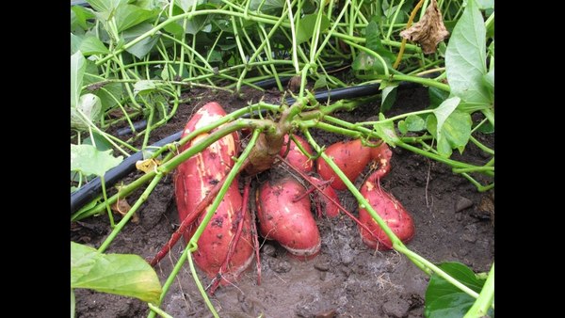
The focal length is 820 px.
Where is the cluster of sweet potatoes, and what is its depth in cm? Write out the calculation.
Position in the image: (278, 198)
Edge pixels: (176, 200), (396, 200)
Apparent span = 396 − 176 = 220 px
True span ≈ 27.4 cm
Depth = focal length × true span / apparent span = 820 × 27.4 / 220 = 102.1 cm
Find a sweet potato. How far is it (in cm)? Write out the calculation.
Position in the image: (199, 189)
Edge pixels: (201, 108), (225, 281)
Apparent span = √((225 − 201)² + (281 − 108)²) = 175 px
True span ≈ 21.5 cm
Depth = focal length × true span / apparent span = 820 × 21.5 / 175 = 100.7 cm
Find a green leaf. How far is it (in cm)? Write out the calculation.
Position in the image: (113, 274)
Edge pixels: (71, 261), (160, 288)
Apparent span = √((160 − 71)² + (288 − 261)²) = 93 px
True span ≈ 8.9 cm
Depth = focal length × true span / apparent span = 820 × 8.9 / 93 = 78.5 cm
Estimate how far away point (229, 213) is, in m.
1.002
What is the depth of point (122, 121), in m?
1.246
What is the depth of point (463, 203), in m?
1.067
